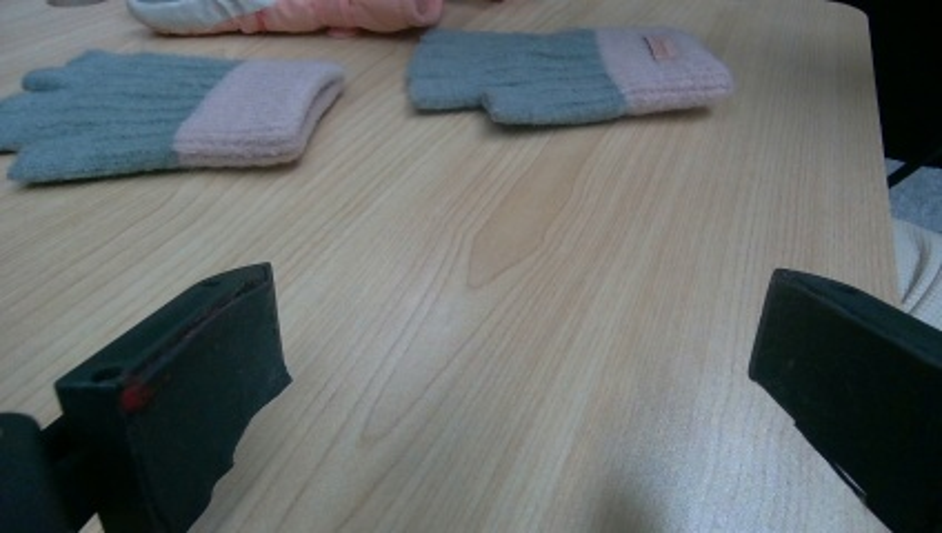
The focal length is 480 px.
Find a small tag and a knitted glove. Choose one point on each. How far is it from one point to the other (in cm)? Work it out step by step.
Small tag: pixel (663, 47), depth: about 25.0 cm
Knitted glove: pixel (576, 76), depth: about 24.1 cm
Difference in the image plane: about 5.1 cm
Depth difference = 25.0 - 24.1 = 0.9 cm
Distance = sqrt(difference in the image plane^2 + depth difference^2) = sqrt(5.1^2 + 0.9^2) = 5.2 cm
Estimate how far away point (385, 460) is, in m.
0.121
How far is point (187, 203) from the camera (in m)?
0.191
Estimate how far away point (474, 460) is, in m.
0.121
